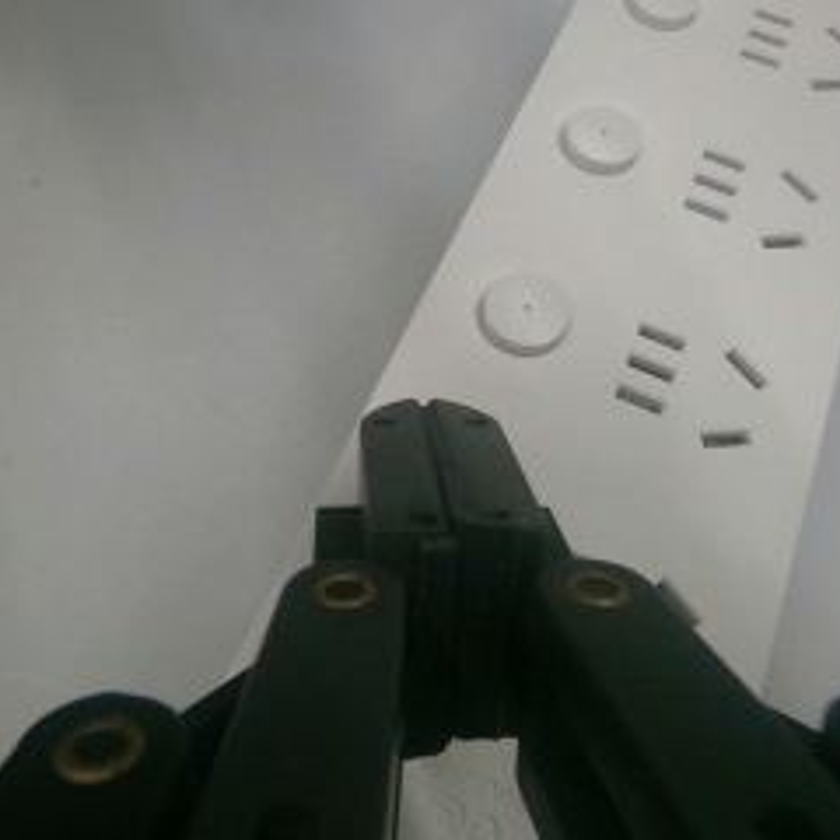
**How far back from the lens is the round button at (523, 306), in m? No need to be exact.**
The camera is 0.13 metres from the round button at (523, 306).

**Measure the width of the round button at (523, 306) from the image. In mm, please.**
15 millimetres

